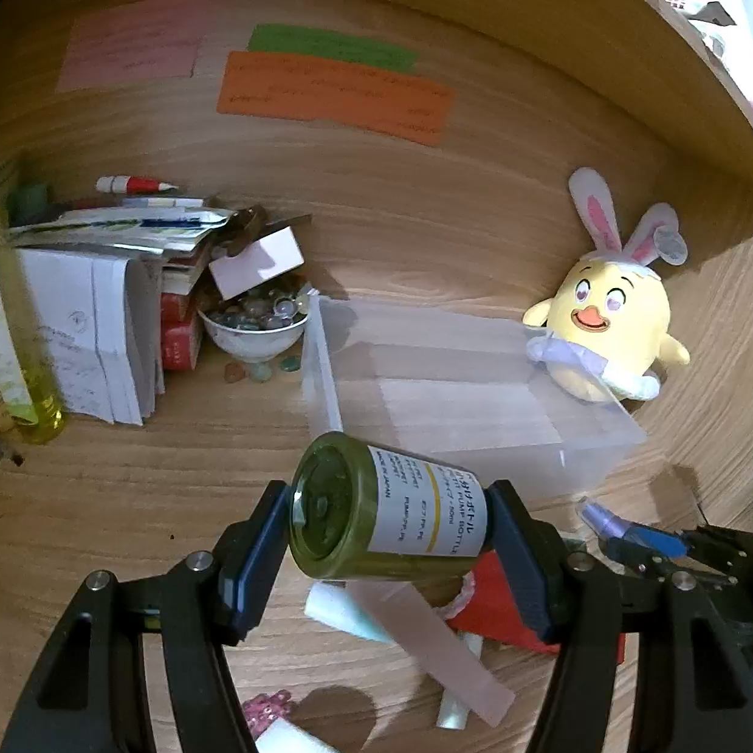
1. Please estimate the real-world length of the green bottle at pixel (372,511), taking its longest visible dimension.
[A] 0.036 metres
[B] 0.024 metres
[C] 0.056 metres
C
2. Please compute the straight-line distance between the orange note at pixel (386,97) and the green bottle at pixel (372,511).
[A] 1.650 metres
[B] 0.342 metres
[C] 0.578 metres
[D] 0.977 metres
B
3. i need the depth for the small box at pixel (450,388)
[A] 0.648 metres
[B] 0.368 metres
B
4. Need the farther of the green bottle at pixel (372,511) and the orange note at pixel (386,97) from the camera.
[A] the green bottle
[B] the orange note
B
